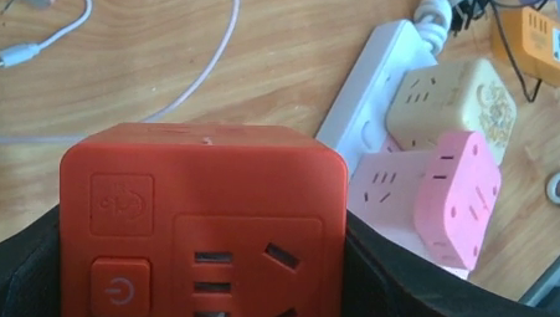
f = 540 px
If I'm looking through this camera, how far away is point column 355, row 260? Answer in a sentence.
The range from the camera to point column 355, row 260 is 10.0cm.
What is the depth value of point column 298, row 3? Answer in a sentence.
The photo places point column 298, row 3 at a depth of 37.2cm.
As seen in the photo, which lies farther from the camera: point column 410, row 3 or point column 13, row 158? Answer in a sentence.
Of the pair point column 410, row 3 and point column 13, row 158, the one farther out is point column 410, row 3.
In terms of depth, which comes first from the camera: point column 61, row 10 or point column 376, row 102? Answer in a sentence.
Of point column 61, row 10 and point column 376, row 102, the lower depth value goes to point column 61, row 10.
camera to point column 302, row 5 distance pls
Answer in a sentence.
Point column 302, row 5 lies at roughly 37.5cm from the camera.
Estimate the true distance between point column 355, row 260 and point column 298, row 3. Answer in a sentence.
The distance from point column 355, row 260 to point column 298, row 3 is 30.0cm.
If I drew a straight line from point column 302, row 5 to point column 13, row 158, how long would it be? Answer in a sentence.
The distance from point column 302, row 5 to point column 13, row 158 is 22.4cm.
